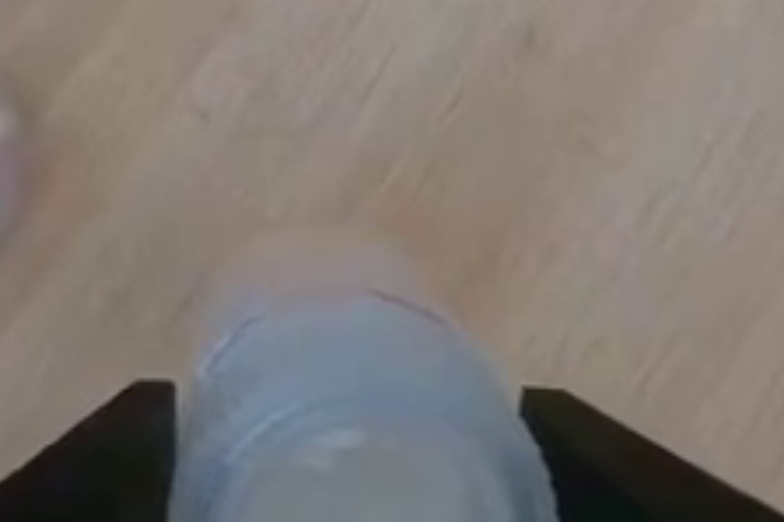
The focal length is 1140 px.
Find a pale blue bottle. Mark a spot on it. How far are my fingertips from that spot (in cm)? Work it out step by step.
Where the fingertips would meet: at (356, 446), depth ≈ 11.0 cm
Pale blue bottle: at (365, 495), depth ≈ 9.1 cm
Forward = object depth − fingertip depth = 9.1 − 11.0 = -1.9 cm
Right of the fingertips ≈ -0.1 cm
Down from the fingertips ≈ 0.1 cm
Total distance = √(forward² + right² + down²) = √((-1.9)² + (-0.1)² + 0.1²) = 1.9 cm
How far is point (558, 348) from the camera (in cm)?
15.9
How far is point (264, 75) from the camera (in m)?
0.161
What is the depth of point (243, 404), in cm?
9.3
